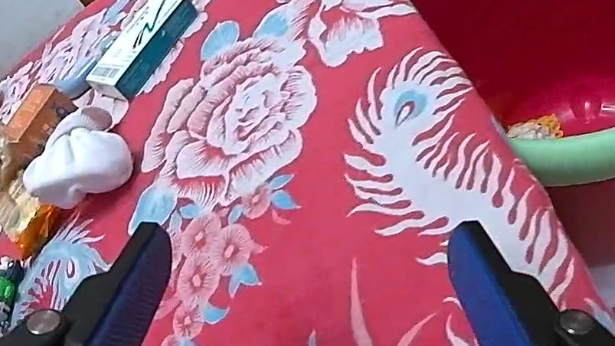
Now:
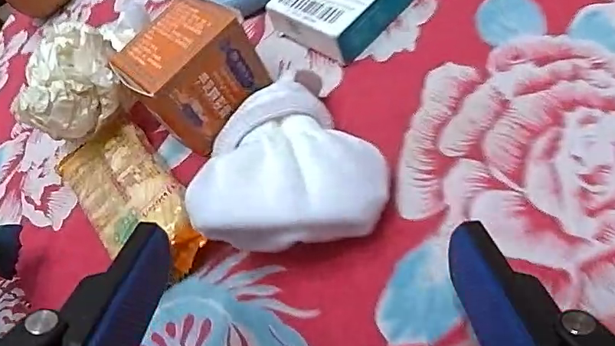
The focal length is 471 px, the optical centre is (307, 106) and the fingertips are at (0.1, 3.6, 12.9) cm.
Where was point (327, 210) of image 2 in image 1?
[84, 169]
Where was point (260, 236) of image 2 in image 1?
[61, 193]
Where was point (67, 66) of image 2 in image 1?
out of view
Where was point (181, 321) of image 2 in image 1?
[47, 266]
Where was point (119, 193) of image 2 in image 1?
[12, 204]
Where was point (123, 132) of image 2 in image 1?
[18, 174]
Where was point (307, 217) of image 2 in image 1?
[74, 174]
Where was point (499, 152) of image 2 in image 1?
[195, 121]
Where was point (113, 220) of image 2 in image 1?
[9, 218]
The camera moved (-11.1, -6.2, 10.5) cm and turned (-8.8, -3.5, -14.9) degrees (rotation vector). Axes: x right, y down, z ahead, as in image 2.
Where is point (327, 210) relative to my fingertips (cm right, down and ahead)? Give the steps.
Match in image 1: (84, 169)
Lens distortion: too large to triangulate
Depth ≈ 13.4 cm
Right of the camera = (x - centre x) × depth / focal length = (327 - 307) × 13.4 / 471 = 0.6 cm
Down from the camera = (y - centre y) × depth / focal length = (210 - 106) × 13.4 / 471 = 3.0 cm
Offset = (right, down, depth) - fingertips = (0.6, 3.0, 13.4) - (0.1, 3.6, 12.9) = (0.5, -0.6, 0.5) cm
Between the fingers? maybe
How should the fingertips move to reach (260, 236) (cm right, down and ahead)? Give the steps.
Match in image 1: (61, 193)
Lens distortion: large, but it mostly cancels out here
Without the rotation = (61, 193) rotated by (8.8, 3.5, 14.9) degrees = (93, 59)
Disparity in y = 59 - 236 = -177 px
Pixels from centre = 59 - 106 = -47 px
Depth = (focal length × move down - pixels from centre × move ahead) / disparity = (471 × (-6.2) - (-47) × 10.5) / (-177) = (-2920.2 - (-493.5)) / (-177) = -2426.7 / (-177) = 13.7 cm
Right of the camera = (x - centre x) × depth / focal length = (260 - 307) × 13.7 / 471 = -1.4 cm
Down from the camera = (y - centre y) × depth / focal length = (236 - 106) × 13.7 / 471 = 3.8 cm
Offset = (right, down, depth) - fingertips = (-1.4, 3.8, 13.7) - (0.1, 3.6, 12.9) = (-1.5, 0.2, 0.8) cm
Between the fingers? maybe
